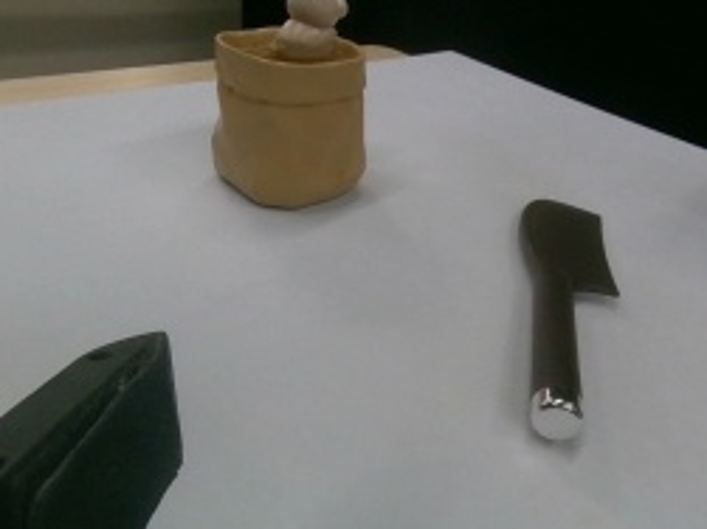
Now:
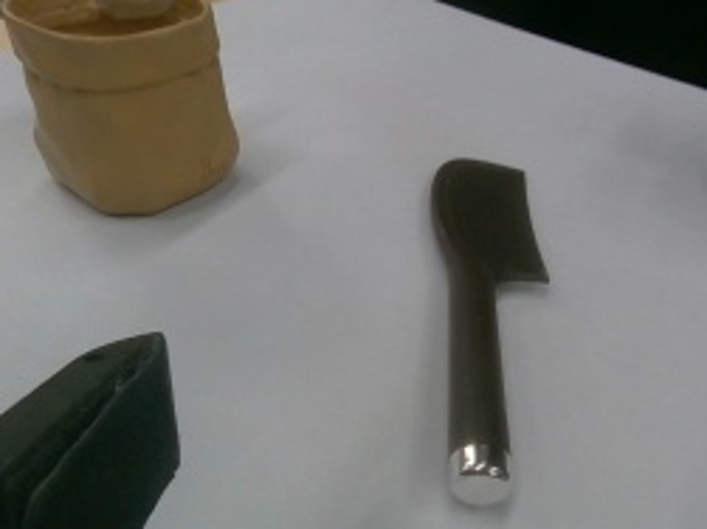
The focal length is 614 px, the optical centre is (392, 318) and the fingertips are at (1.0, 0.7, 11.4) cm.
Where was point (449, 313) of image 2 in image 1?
[532, 306]
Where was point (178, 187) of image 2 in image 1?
[317, 190]
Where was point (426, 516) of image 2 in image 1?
[507, 444]
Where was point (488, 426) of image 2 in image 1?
[565, 376]
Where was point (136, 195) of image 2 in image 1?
[285, 191]
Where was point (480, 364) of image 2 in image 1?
[558, 336]
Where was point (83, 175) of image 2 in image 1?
[247, 171]
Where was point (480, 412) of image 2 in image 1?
[557, 367]
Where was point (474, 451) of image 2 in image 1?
[552, 391]
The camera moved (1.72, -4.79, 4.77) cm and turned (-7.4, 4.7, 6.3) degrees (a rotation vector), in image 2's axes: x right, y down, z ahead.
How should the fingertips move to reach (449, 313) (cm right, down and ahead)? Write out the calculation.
In image 1: (532, 306)
Lens distortion: small
Without the rotation = (532, 306) rotated by (7.4, -4.7, -6.3) degrees = (475, 214)
Shift in y = 214 - 313 = -99 px
Pixels from centre = 214 - 318 = -104 px
Depth = (focal length · move down - pixels from centre · move ahead) / shift = (614 · (-4.79) - (-104) · 4.77) / (-99) = (-2941.06 - (-496.08)) / (-99) = -2444.98 / (-99) = 24.7 cm
Right of the camera = (x - centre x) · depth / focal length = (449 - 392) · 24.7 / 614 = 2.3 cm
Down from the camera = (y - centre y) · depth / focal length = (313 - 318) · 24.7 / 614 = -0.2 cm
From the fingertips = (right, down, depth) - fingertips = (2.3, -0.2, 24.7) - (1.0, 0.7, 11.4) = (1.3, -0.9, 13.3) cm
If I closed now, would that point be between the fingertips? no
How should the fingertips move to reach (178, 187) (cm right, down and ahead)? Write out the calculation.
In image 1: (317, 190)
Lens distortion: small
Without the rotation = (317, 190) rotated by (7.4, -4.7, -6.3) degrees = (243, 114)
Shift in y = 114 - 187 = -73 px
Pixels from centre = 114 - 318 = -204 px
Depth = (focal length · move down - pixels from centre · move ahead) / shift = (614 · (-4.79) - (-204) · 4.77) / (-73) = (-2941.06 - (-973.08)) / (-73) = -1967.98 / (-73) = 27.0 cm
Right of the camera = (x - centre x) · depth / focal length = (178 - 392) · 27.0 / 614 = -9.4 cm
Down from the camera = (y - centre y) · depth / focal length = (187 - 318) · 27.0 / 614 = -5.8 cm
From the fingertips = (right, down, depth) - fingertips = (-9.4, -5.8, 27.0) - (1.0, 0.7, 11.4) = (-10.4, -6.5, 15.6) cm
If I closed now, would that point be between the fingertips? no
